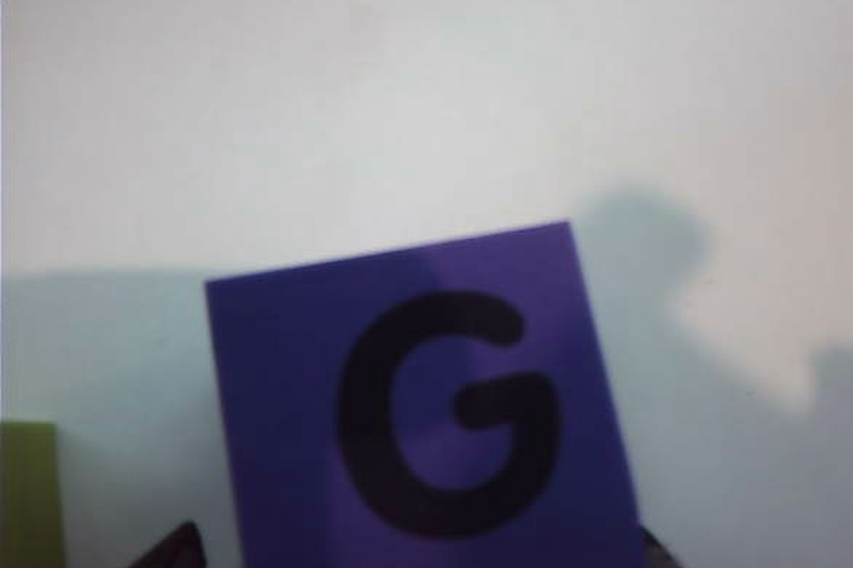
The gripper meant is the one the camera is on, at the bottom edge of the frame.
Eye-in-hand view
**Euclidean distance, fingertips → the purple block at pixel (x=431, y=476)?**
About 1.6 centimetres straight-line.

